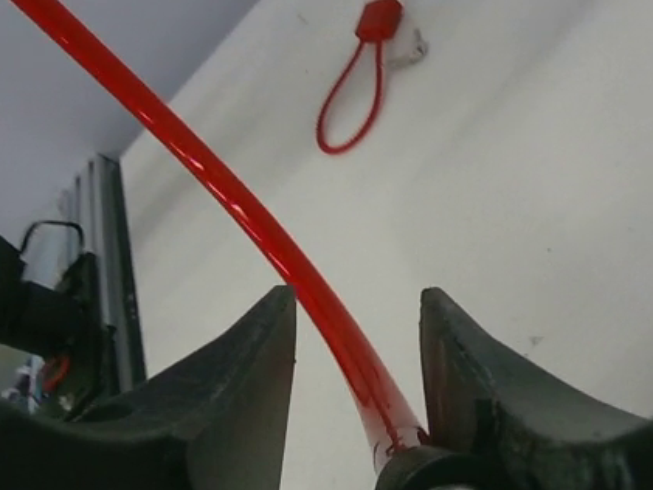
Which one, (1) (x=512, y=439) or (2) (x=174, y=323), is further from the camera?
(2) (x=174, y=323)

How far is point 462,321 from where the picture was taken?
11.6 cm

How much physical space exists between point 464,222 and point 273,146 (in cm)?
23.3

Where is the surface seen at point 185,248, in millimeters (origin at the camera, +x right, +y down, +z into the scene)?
(-126, 3, 554)

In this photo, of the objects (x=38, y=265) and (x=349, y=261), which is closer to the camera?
(x=349, y=261)

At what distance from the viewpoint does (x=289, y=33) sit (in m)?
0.613

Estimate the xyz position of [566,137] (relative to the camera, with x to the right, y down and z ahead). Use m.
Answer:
(0.132, -0.059, 0.325)

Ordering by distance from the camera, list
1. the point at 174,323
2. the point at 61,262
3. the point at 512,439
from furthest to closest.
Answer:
1. the point at 61,262
2. the point at 174,323
3. the point at 512,439

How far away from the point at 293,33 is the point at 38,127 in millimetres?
391

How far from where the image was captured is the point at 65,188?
0.856m

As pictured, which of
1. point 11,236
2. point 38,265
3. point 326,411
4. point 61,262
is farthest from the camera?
point 11,236

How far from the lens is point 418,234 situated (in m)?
0.368

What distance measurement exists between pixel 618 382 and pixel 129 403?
0.231 metres

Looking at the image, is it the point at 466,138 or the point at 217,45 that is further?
the point at 217,45

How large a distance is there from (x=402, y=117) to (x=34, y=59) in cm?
52.8

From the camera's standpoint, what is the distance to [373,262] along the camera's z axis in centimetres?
38.4

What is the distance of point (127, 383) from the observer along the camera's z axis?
52.2 centimetres

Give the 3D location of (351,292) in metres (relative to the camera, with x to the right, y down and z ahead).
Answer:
(0.016, 0.030, 0.386)

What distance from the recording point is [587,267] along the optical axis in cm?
28.4

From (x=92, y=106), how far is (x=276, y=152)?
391 mm

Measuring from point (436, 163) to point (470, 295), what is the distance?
10.1 centimetres

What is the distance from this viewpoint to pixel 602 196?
0.966 feet

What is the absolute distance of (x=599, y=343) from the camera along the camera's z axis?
0.866ft
